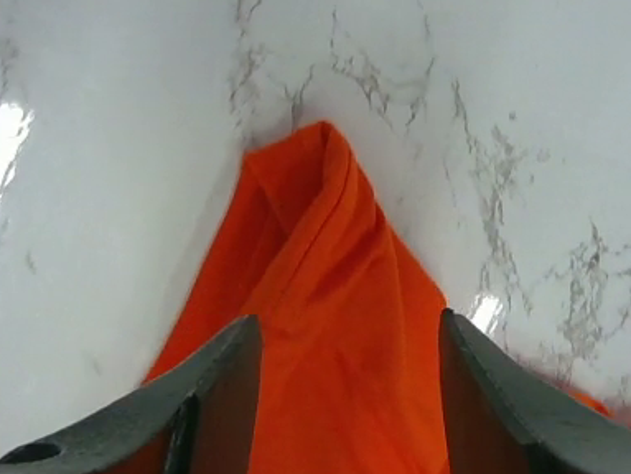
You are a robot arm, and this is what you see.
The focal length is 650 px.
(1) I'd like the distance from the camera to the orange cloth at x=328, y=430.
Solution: About 11 inches.
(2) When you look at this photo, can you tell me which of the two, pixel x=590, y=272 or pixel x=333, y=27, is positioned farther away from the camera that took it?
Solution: Pixel x=590, y=272 is more distant.
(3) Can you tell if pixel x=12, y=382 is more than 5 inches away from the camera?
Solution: yes
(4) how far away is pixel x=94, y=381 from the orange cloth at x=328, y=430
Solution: It comes to 4 inches.
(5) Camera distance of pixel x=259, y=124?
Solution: 10 inches, roughly.
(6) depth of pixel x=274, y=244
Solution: Roughly 10 inches from the viewpoint.
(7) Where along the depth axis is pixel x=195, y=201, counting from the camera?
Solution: It's 10 inches away.
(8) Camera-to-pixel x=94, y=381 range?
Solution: About 10 inches.
